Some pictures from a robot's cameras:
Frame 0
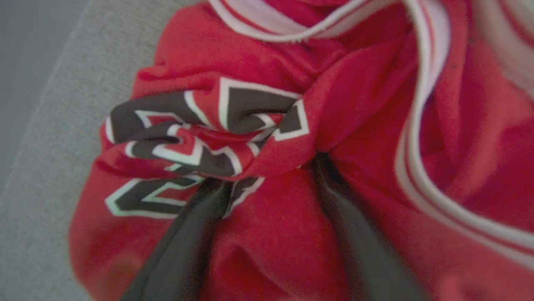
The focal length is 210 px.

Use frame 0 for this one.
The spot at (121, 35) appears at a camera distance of 10cm.
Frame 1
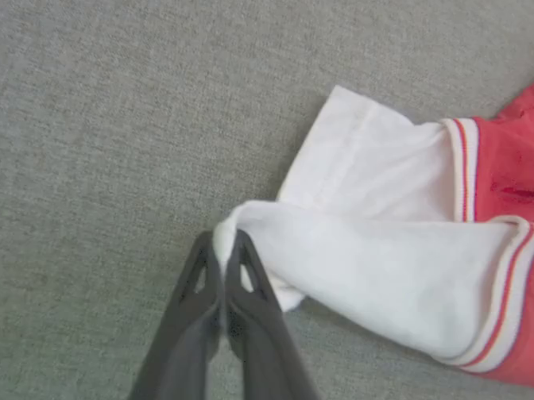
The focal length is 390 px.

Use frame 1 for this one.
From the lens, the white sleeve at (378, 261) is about 15cm away.
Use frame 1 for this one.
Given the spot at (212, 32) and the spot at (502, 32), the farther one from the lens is the spot at (502, 32).
